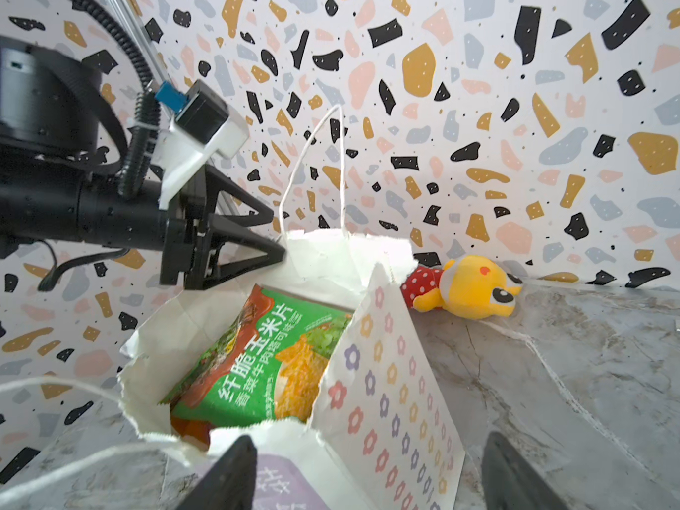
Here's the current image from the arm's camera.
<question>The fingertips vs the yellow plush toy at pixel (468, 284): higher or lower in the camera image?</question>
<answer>The fingertips are lower in the camera image.</answer>
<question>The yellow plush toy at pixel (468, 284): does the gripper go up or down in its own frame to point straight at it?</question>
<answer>In the tool frame, the vertical direction toward the yellow plush toy at pixel (468, 284) is down.</answer>
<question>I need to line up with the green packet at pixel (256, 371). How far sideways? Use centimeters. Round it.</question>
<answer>For the green packet at pixel (256, 371): 8 cm to the left.</answer>
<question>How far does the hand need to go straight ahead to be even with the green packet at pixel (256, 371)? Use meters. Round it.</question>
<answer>Something like 0.12 m.</answer>
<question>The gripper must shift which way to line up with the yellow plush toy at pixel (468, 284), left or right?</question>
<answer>Going by the photo, right.</answer>
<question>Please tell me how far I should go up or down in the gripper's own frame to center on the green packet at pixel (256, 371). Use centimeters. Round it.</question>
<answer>The gripper's vertical error to the green packet at pixel (256, 371), expressed in its own frame, is 8 cm down.</answer>
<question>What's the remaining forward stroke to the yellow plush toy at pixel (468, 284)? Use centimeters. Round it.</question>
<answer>Approx. 35 cm.</answer>
